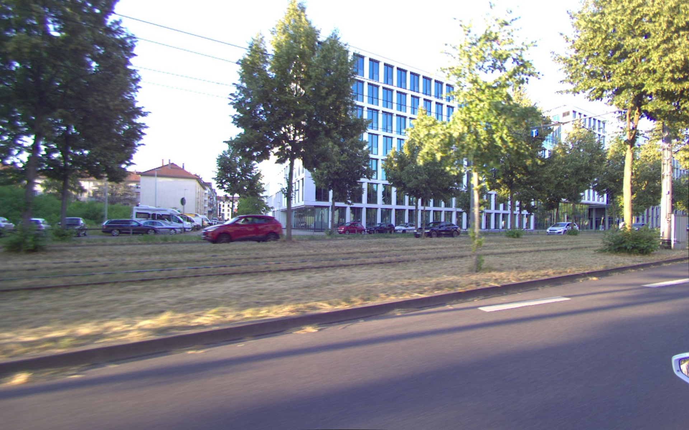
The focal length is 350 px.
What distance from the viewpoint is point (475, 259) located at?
875 cm

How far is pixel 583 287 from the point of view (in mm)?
7567

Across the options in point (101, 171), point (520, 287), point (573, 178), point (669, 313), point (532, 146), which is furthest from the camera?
point (573, 178)

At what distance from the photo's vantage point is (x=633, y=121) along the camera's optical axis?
47.0 feet

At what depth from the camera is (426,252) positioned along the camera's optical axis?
13888 mm

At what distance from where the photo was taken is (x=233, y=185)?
26310 millimetres

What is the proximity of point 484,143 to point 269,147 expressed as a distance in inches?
485

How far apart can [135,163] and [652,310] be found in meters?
16.0

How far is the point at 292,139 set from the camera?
1818 centimetres

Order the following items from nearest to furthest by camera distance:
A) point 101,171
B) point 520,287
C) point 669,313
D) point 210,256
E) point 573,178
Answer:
point 669,313 → point 520,287 → point 210,256 → point 101,171 → point 573,178

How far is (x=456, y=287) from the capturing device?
660 centimetres

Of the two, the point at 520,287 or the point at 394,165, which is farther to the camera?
the point at 394,165

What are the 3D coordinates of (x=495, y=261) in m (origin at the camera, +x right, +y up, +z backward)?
(4.33, -1.22, -10.32)

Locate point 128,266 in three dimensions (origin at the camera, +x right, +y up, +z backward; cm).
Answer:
(-576, -123, -928)

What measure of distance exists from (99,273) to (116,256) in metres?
3.91

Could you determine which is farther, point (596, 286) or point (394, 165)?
point (394, 165)

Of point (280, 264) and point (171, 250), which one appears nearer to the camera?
point (280, 264)

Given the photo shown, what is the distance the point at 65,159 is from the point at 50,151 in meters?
0.84

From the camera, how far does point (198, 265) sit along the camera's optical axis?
31.2 feet

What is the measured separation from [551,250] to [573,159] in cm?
2231

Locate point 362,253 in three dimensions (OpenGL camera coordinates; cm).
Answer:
(60, -129, -1333)

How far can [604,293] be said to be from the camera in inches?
281

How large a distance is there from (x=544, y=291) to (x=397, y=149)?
35.1m
